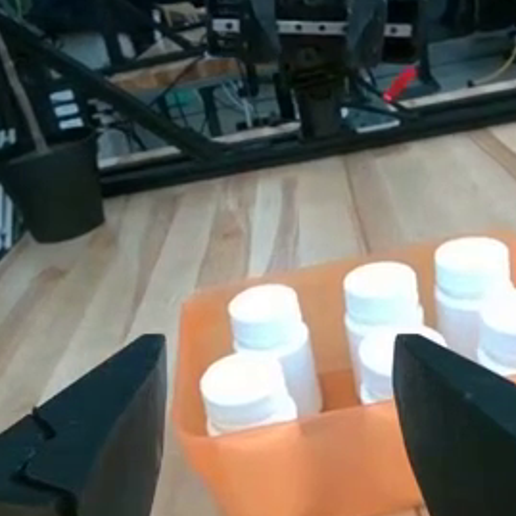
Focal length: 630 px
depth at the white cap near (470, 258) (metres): 0.279
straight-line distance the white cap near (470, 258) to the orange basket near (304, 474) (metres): 0.120
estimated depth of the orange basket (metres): 0.254
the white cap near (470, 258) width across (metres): 0.031
